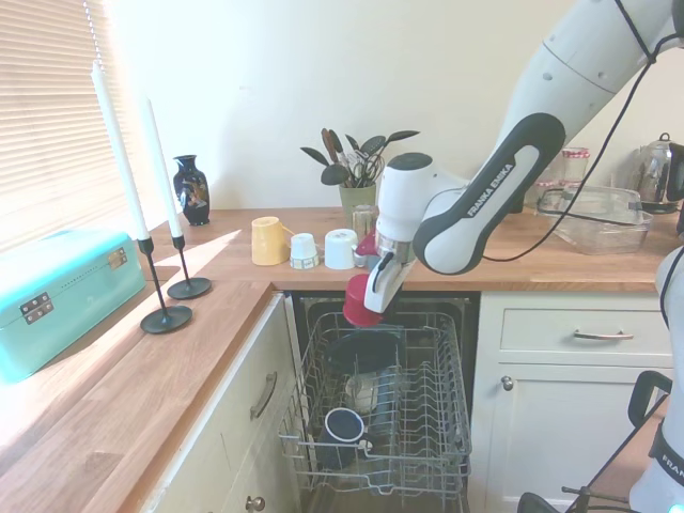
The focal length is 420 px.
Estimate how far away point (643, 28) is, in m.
0.434
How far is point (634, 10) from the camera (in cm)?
42.7
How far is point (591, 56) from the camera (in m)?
0.457
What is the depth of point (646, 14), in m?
0.427
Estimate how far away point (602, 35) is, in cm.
44.5
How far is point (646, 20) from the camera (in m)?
0.430
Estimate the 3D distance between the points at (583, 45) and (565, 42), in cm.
1.9
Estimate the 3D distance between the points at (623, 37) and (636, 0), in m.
0.033
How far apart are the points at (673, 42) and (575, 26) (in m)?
0.096
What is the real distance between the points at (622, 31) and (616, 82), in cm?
5.5
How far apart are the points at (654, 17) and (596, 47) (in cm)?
5.4
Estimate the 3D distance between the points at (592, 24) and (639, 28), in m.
0.044
